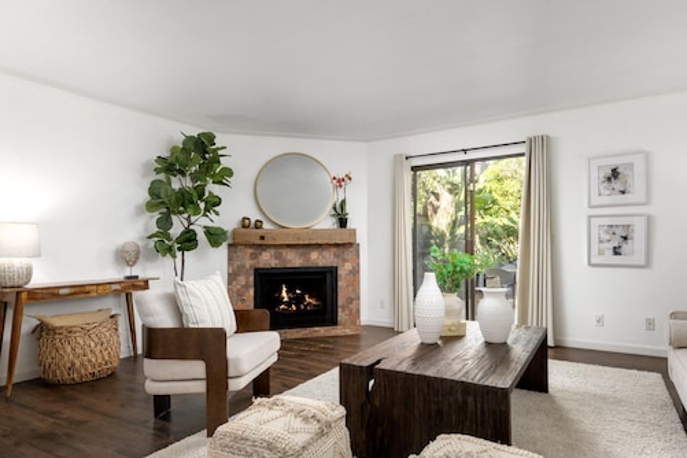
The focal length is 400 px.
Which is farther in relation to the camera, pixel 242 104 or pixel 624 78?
pixel 242 104

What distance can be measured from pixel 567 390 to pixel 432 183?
115 inches

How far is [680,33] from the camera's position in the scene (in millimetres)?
2518

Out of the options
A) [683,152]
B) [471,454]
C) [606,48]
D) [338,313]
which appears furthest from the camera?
[338,313]

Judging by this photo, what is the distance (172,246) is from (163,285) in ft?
1.78

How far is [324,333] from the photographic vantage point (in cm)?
475

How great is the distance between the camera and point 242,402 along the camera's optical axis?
2.69 m

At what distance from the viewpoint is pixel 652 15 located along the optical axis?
2.33 metres

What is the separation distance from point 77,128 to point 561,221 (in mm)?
4706

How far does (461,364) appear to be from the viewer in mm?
1891

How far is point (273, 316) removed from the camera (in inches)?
188

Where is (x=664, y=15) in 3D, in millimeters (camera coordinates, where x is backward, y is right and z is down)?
(-2324, 1943, -1287)

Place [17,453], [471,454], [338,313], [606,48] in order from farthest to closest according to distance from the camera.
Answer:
[338,313] > [606,48] > [17,453] > [471,454]

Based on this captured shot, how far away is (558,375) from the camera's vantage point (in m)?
2.97

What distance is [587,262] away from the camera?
380 centimetres

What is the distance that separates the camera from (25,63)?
130 inches

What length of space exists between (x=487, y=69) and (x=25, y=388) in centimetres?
435

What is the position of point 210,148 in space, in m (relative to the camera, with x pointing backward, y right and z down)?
(-4.46, -1.39, -0.84)

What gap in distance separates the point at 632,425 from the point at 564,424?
367mm

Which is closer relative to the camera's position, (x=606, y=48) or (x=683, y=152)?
(x=606, y=48)

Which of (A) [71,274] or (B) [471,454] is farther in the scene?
(A) [71,274]

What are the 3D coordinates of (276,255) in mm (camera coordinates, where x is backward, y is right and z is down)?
(-4869, -781, 329)

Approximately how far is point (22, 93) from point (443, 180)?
4091mm
